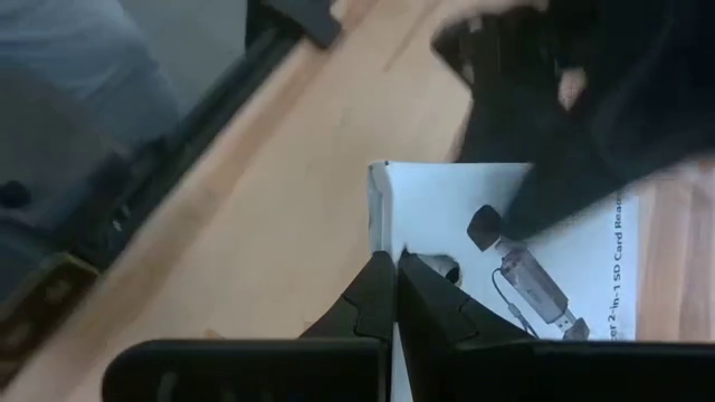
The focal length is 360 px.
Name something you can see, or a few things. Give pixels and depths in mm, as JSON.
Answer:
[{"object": "printed cardboard card-reader box", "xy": [503, 280], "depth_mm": 115}]

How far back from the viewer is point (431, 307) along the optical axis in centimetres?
7.1

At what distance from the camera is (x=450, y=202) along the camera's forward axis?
0.111m

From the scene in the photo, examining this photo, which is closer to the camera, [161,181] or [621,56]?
[621,56]

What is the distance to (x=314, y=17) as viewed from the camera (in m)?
0.252

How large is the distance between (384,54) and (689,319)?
0.325 m

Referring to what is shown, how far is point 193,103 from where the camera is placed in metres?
0.209

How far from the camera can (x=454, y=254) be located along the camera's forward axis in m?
0.110

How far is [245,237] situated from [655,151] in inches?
6.99

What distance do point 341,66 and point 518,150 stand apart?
0.154m

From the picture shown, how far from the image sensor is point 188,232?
188 millimetres

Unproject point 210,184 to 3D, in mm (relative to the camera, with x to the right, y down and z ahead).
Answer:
(-81, -10, 199)

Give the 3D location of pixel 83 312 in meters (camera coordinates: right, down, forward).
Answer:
(-0.126, 0.050, 0.164)

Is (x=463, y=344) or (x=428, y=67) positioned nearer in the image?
(x=463, y=344)

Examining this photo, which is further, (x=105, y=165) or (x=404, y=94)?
(x=404, y=94)

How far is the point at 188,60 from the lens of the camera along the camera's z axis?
0.713 ft

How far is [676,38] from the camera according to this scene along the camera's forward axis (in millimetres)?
92

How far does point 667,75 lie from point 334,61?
0.195 metres
